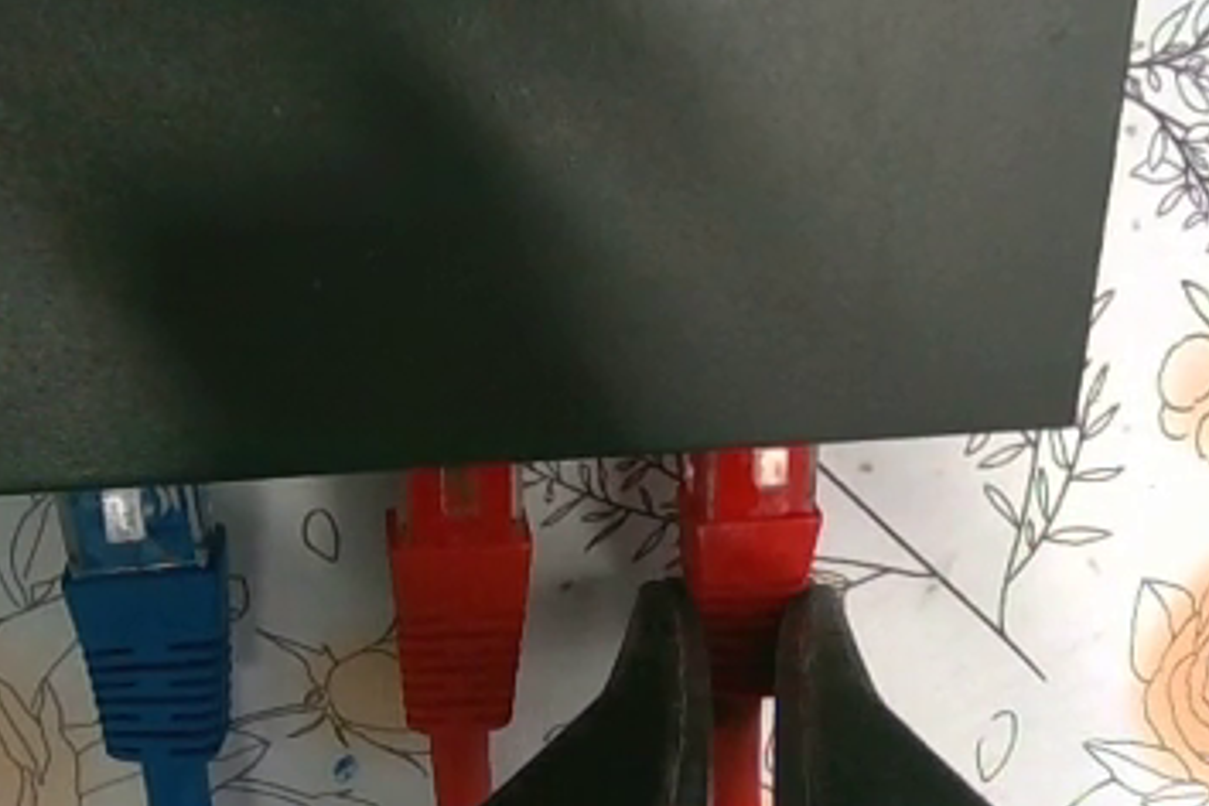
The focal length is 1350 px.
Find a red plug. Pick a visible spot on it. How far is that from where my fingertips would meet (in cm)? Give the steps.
Where the fingertips would meet: pixel (750, 615), depth ~ 14.9 cm
Red plug: pixel (462, 548), depth ~ 12.8 cm
Forward = object depth - fingertip depth = 12.8 - 14.9 = -2.1 cm
Right of the fingertips ~ -2.7 cm
Down from the fingertips ~ -0.9 cm
Straight-line distance = sqrt(forward**2 + right**2 + down**2) = sqrt((-2.1)**2 + (-2.7)**2 + (-0.9)**2) = 3.5 cm
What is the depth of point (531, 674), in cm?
15.2
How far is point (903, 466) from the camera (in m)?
0.156
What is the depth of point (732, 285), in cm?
11.2
